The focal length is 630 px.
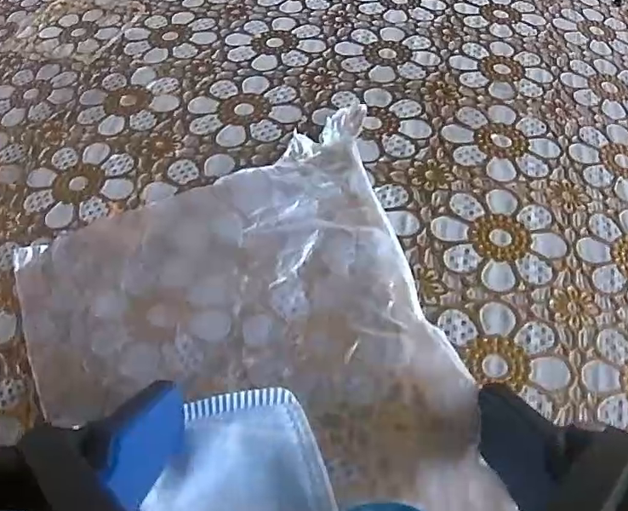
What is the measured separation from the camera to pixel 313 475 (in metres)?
0.14

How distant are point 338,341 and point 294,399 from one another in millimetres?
21

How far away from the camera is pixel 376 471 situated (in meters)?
0.14

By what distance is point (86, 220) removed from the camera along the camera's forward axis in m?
0.20

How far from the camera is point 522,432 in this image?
108 millimetres

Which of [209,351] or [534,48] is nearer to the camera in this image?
[209,351]

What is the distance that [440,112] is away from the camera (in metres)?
0.23

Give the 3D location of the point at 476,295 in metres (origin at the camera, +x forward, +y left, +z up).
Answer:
(0.179, -0.047, -0.012)

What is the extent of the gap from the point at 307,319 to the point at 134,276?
2.12 inches

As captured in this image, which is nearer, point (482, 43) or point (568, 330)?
point (568, 330)

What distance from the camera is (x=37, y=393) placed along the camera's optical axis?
0.532ft

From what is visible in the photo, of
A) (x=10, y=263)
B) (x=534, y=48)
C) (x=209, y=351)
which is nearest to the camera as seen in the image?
(x=209, y=351)

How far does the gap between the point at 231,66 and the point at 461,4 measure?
113 millimetres

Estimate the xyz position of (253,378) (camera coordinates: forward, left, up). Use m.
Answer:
(0.160, 0.016, -0.031)

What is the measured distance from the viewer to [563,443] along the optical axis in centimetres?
9.6

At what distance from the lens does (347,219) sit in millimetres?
191

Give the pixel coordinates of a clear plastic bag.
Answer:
(245, 283)

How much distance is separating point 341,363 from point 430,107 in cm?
11.3
